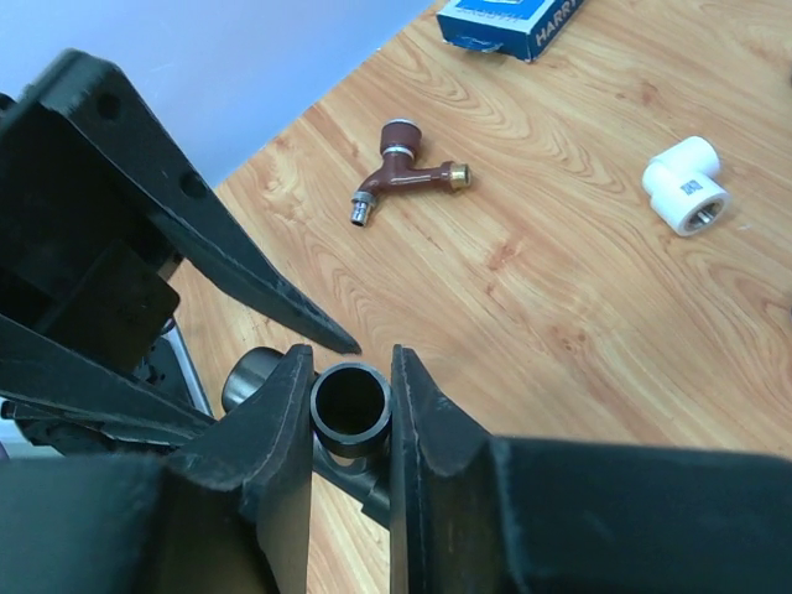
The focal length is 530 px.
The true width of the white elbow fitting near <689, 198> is 2 in.
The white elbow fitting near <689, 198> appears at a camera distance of 13 in.
